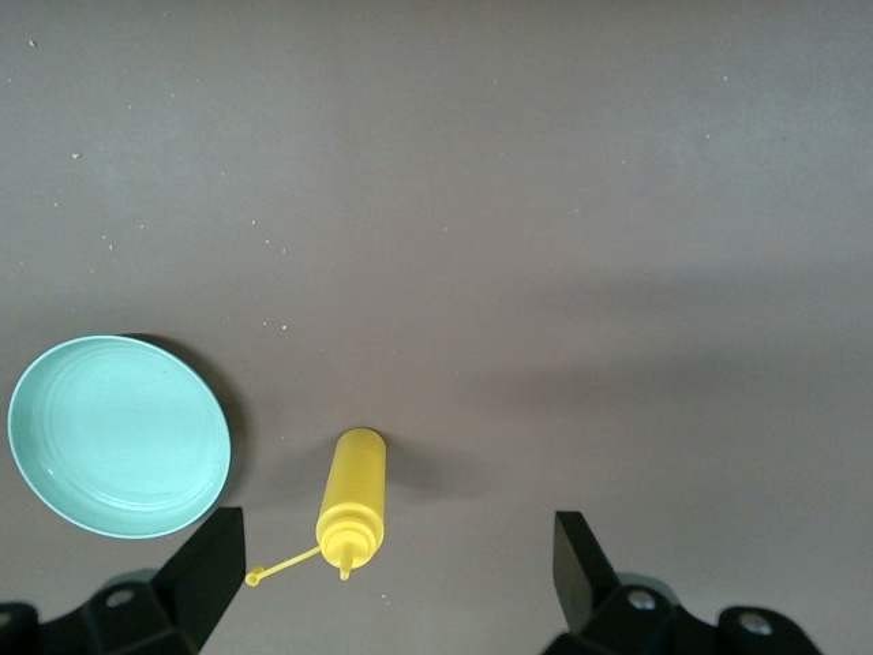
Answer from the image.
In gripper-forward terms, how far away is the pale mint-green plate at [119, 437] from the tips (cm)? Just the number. 32.8
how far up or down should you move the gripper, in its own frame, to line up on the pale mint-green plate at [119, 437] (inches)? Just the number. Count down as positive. +3.2
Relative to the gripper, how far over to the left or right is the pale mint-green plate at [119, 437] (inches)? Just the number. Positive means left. +11.4
